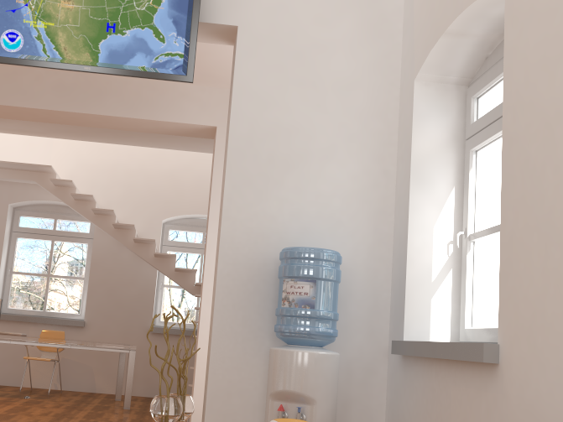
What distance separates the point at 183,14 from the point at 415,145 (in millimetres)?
1697

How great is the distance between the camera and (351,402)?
15.4ft

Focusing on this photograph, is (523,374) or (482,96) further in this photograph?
(482,96)

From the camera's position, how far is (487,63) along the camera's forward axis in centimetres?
453

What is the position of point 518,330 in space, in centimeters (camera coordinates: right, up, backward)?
(94, -47, -303)

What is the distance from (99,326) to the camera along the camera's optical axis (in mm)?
10702

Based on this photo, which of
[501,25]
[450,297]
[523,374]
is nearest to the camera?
[523,374]

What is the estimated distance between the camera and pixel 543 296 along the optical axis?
9.39ft

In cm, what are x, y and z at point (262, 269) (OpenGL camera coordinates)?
(-12, -37, -473)

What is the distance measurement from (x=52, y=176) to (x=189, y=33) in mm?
6145

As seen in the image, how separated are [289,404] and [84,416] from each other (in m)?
4.14

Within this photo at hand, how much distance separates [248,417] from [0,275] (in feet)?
23.9

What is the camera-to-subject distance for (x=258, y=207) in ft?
15.7

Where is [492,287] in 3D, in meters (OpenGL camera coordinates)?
(1.27, -0.46, -4.61)

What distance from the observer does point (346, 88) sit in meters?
5.01

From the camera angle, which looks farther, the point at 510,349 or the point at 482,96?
the point at 482,96

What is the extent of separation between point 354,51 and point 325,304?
5.86 feet

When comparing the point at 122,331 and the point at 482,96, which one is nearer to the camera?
the point at 482,96

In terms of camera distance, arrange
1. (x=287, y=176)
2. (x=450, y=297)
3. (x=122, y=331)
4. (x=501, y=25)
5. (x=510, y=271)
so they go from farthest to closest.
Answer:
1. (x=122, y=331)
2. (x=287, y=176)
3. (x=450, y=297)
4. (x=501, y=25)
5. (x=510, y=271)

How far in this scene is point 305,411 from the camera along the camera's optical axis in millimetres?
4205

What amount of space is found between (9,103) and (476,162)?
15.2 ft

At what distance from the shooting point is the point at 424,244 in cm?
460

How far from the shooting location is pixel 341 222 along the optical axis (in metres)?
4.86
